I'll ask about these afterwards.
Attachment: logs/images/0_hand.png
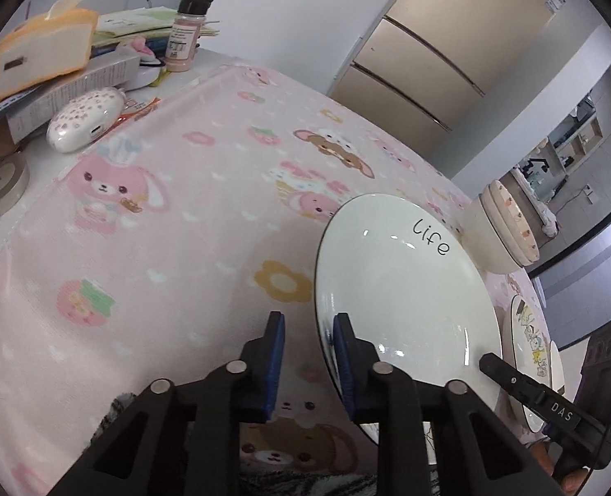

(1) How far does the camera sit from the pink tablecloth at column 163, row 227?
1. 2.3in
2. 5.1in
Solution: 2
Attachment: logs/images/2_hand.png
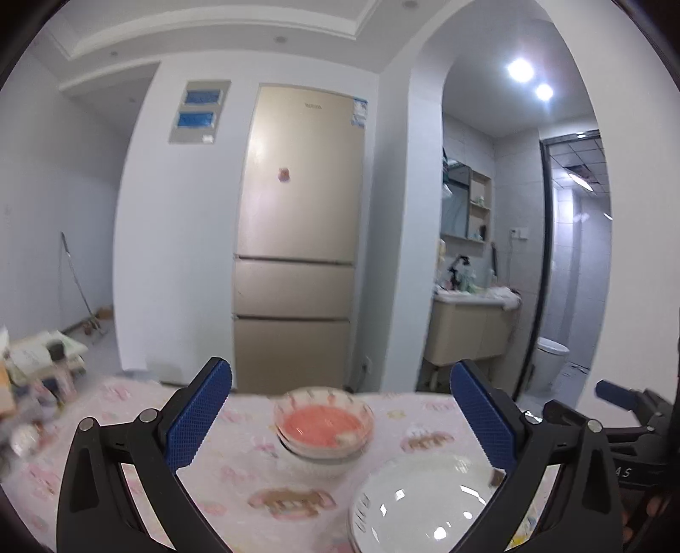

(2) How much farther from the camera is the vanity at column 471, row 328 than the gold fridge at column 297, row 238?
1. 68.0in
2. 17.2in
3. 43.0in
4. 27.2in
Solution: 2
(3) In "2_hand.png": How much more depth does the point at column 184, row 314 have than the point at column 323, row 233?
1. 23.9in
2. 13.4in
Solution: 2
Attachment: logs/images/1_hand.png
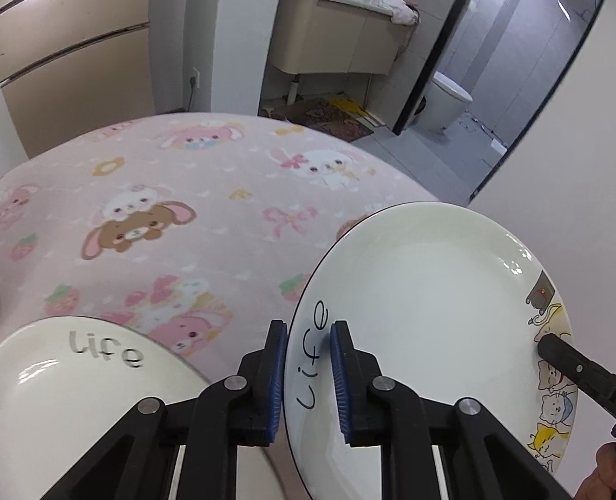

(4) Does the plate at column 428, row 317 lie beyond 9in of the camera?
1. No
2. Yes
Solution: 1
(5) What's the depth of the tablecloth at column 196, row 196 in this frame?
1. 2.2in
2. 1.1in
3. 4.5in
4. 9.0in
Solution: 4
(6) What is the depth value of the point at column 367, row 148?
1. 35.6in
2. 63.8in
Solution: 2
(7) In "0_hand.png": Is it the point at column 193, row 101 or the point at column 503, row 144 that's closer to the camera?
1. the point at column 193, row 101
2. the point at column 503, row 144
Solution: 1
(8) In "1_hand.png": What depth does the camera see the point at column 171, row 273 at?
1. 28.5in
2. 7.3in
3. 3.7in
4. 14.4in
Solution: 2
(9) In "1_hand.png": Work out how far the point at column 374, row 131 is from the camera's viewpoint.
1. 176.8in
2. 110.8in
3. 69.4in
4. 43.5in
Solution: 3
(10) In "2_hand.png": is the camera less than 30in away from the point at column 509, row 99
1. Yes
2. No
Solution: 2
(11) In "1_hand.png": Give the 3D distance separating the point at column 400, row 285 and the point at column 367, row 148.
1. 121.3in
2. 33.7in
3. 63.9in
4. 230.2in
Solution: 3
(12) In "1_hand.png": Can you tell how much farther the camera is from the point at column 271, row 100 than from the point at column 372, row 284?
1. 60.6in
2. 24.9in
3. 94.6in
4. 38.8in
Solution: 1
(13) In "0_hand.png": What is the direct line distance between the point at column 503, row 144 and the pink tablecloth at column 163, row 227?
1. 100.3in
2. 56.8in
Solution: 2
